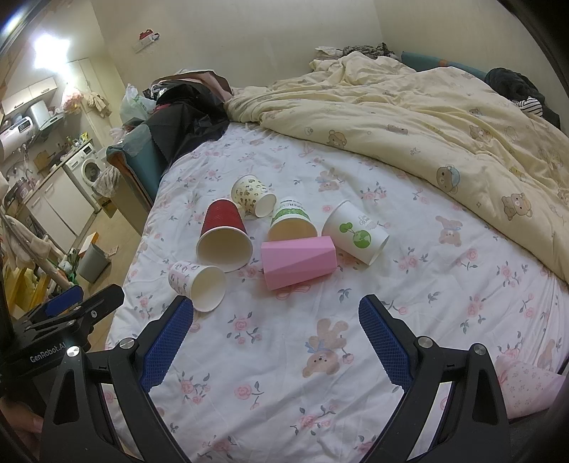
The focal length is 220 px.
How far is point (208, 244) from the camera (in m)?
0.318
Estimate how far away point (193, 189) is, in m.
0.558
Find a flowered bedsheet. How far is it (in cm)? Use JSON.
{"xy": [285, 356], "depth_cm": 23.9}
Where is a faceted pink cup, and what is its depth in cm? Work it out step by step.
Location: (298, 258)
Opposite edges: (262, 267), (335, 254)
Apparent size = √((335 − 262)² + (267 − 254)²) = 74 px
Actual size ≈ 9.7 cm
Depth = focal length × actual size / apparent size = 220 × 9.7 / 74 = 28.8 cm
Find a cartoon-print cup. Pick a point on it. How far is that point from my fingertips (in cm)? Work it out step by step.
Where the fingertips would meet: at (277, 297), depth ≈ 12.9 cm
Cartoon-print cup: at (253, 196), depth ≈ 40.4 cm
Forward = object depth − fingertip depth = 40.4 − 12.9 = 27.5 cm
Right of the fingertips ≈ -4.3 cm
Down from the fingertips ≈ -11.2 cm
Total distance = √(forward² + right² + down²) = √(27.5² + (-4.3)² + (-11.2)²) = 30.0 cm
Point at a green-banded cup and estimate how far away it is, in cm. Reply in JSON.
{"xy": [290, 221], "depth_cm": 31.9}
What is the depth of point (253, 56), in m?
1.157
